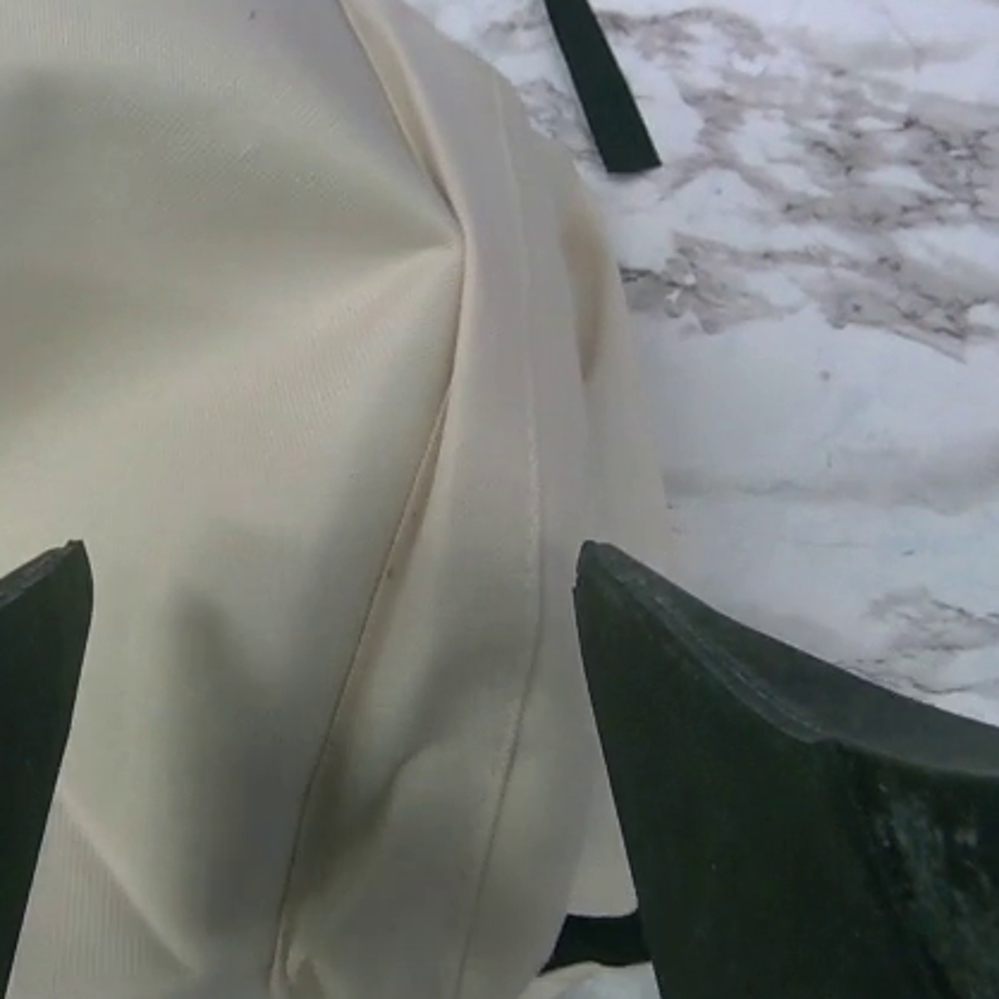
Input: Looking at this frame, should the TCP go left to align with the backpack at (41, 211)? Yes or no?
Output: yes
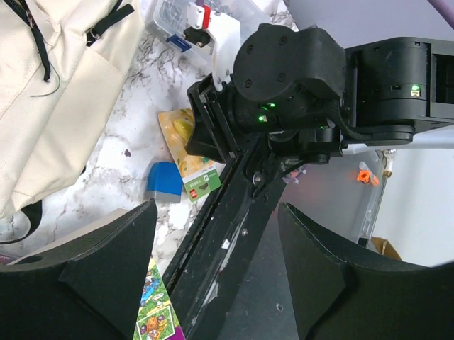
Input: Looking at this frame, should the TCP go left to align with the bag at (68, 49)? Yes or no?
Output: yes
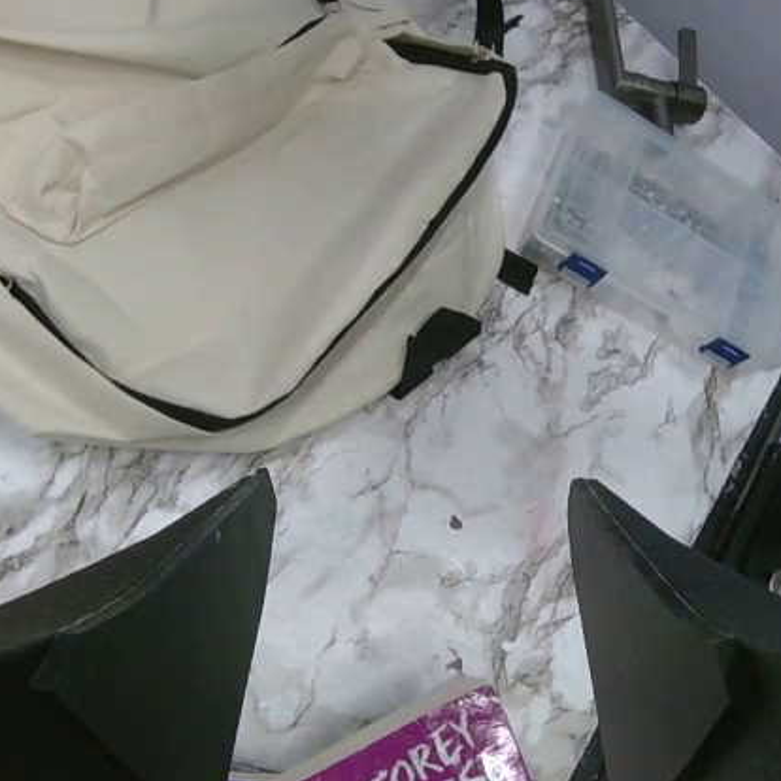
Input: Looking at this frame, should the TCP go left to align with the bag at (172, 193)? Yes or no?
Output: yes
